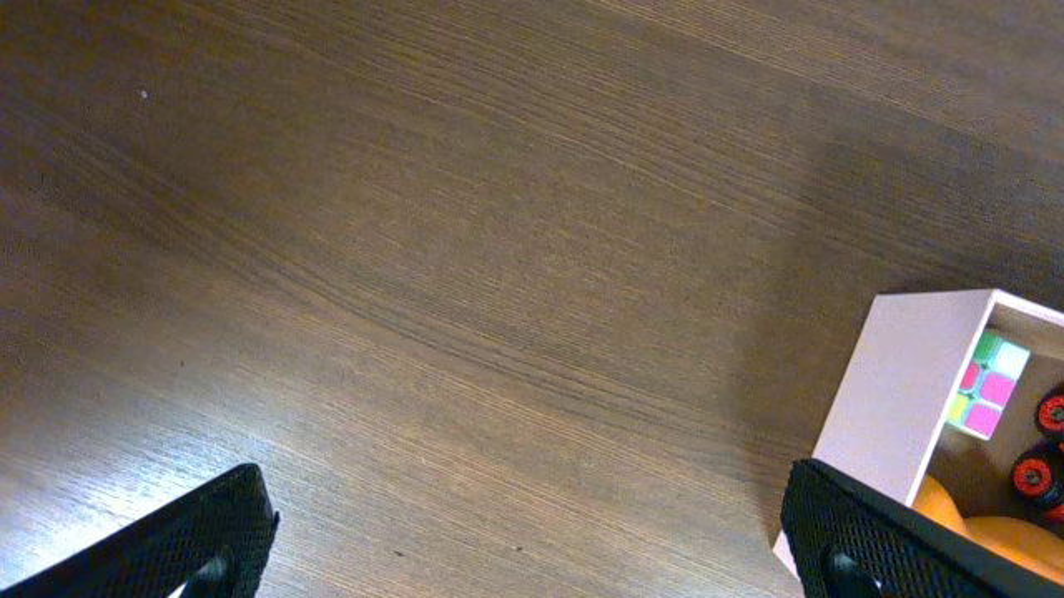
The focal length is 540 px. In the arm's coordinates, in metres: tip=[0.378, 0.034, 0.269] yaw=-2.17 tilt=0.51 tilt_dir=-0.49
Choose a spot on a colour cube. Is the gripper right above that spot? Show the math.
Colour cube: at (999, 359)
Going straight down, the gripper lands at: (557, 370)
Offset right in the picture ≈ 0.249 m
Offset up in the picture ≈ 0.014 m
Picture right, in the arm's axes = (cos(yaw), sin(yaw)) = (cos(-2.17), sin(-2.17)) = (-0.564, -0.826)
Picture up, in the arm's axes = (-sin(yaw), cos(yaw)) = (0.826, -0.564)
Move = offset right × picture right + offset up × picture up = 0.249 × (-0.564, -0.826) + 0.014 × (0.826, -0.564) = (-0.129, -0.214) m
Target = tip + move = (0.378, 0.034) + (-0.129, -0.214) = (0.249, -0.180) m
Distance to move = √((-0.129)² + (-0.214)²) = 0.250 m
Lined up (within 0.02 m)? 0.250 ≥ 0.02, so no
